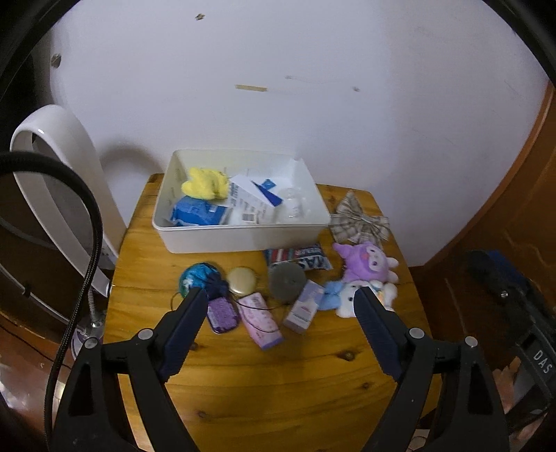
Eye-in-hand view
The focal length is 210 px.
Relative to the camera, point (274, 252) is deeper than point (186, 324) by 30.7 cm.
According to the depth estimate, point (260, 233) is 34.9 cm from the camera.
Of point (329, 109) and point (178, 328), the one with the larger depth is point (329, 109).
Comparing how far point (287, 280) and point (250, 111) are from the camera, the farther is point (250, 111).
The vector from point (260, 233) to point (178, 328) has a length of 27.8 cm.
